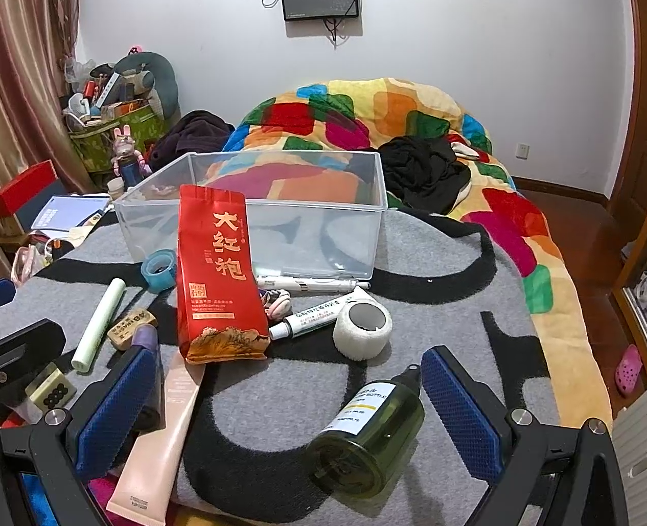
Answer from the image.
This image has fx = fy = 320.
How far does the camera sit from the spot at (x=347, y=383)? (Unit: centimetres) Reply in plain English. Depth: 19.0 centimeters.
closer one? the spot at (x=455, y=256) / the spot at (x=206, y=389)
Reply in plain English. The spot at (x=206, y=389), by the look of it.
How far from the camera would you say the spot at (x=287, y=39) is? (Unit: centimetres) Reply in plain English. I'd estimate 141.7 centimeters.
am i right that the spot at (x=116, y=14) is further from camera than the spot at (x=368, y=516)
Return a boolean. true
